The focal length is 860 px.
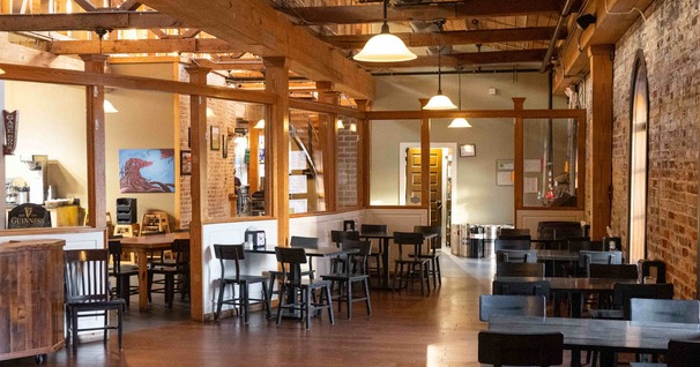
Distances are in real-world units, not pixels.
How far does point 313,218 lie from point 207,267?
241 centimetres

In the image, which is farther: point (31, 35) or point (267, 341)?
point (31, 35)

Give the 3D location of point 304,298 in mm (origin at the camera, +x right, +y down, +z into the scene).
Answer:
(-487, 1227, 9119)

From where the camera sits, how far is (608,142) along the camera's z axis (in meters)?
10.3

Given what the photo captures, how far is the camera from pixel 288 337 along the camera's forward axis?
807 centimetres

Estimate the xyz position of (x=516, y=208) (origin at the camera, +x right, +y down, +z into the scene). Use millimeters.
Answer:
(2348, 351, 12145)

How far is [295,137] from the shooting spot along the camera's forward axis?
12.9m

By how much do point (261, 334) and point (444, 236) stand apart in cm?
933

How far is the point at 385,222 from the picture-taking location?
13.0 metres

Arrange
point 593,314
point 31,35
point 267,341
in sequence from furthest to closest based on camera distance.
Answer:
point 31,35, point 267,341, point 593,314

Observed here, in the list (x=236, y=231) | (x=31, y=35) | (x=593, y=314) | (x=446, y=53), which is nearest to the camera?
(x=593, y=314)

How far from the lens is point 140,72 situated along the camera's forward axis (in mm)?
13996

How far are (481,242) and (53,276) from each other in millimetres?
9532

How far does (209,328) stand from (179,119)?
590 centimetres

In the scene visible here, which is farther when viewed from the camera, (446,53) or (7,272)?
(446,53)

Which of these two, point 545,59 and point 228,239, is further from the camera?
point 545,59

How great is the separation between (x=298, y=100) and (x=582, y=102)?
16.4 ft

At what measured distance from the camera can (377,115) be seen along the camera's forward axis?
12.9 metres

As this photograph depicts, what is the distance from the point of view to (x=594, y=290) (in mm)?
6274

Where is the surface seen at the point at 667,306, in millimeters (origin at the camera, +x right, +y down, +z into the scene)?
(1889, 734, 5153)

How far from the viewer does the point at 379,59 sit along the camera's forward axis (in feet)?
20.7

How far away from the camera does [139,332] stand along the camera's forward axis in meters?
8.37

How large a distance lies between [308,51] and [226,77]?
5946 millimetres
